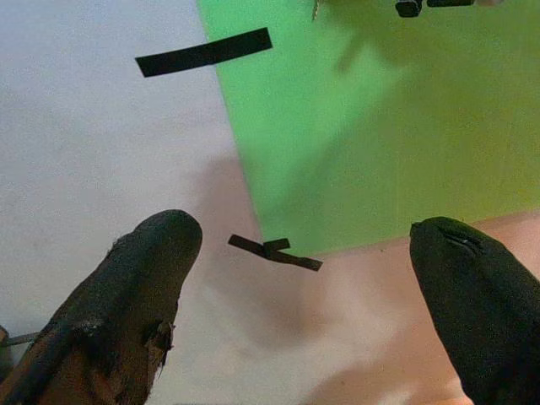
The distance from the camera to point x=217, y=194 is 0.370 m.
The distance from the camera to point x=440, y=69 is 0.318 m.
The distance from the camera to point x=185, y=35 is 0.281 m.
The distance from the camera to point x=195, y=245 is 0.101 m.
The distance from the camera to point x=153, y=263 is 0.075 m.
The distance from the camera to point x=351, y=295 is 0.482 m.
